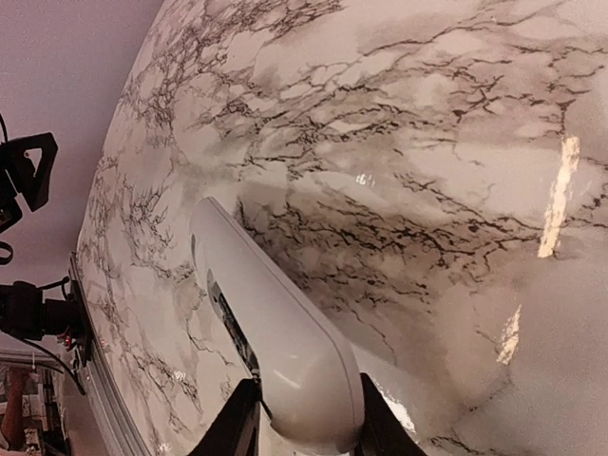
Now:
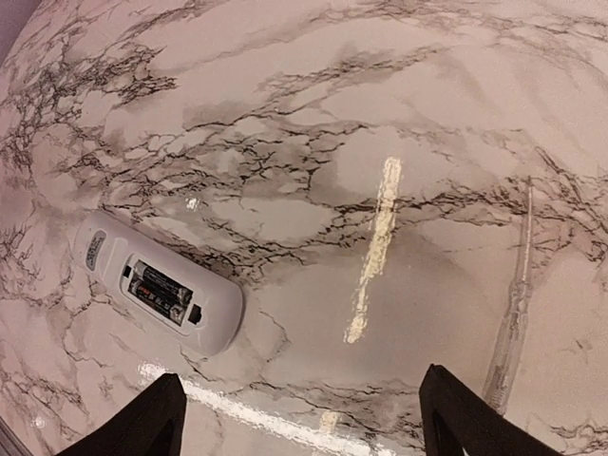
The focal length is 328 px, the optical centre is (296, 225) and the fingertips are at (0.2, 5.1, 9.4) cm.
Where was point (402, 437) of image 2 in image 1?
out of view
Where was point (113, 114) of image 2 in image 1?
[264, 51]
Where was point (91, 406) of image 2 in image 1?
[207, 405]
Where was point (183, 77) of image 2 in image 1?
out of view
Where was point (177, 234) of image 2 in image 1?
[352, 196]
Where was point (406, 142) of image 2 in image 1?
out of view
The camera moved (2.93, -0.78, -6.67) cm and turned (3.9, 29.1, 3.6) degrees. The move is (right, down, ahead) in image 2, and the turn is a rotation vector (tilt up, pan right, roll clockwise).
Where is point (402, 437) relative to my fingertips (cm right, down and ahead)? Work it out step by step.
Same point in image 1: out of view, so can't triangulate
Depth by eye ≈ 14.2 cm
Right of the camera ≈ 5.6 cm
Down from the camera ≈ 11.2 cm
Offset = (right, down, depth) - fingertips = (5.6, 11.2, 14.2) - (0.2, 5.1, 9.4) = (5.4, 6.1, 4.8) cm
Would the fingertips close on that exact spot? no
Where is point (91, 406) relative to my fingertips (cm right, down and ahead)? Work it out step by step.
Same point in image 1: (207, 405)
Lens distortion: too large to triangulate
Depth by eye ≈ 19.3 cm
Right of the camera ≈ -15.9 cm
Down from the camera ≈ 14.0 cm
Offset = (right, down, depth) - fingertips = (-15.9, 14.0, 19.3) - (0.2, 5.1, 9.4) = (-16.1, 8.9, 9.9) cm
Would the fingertips close on that exact spot? no
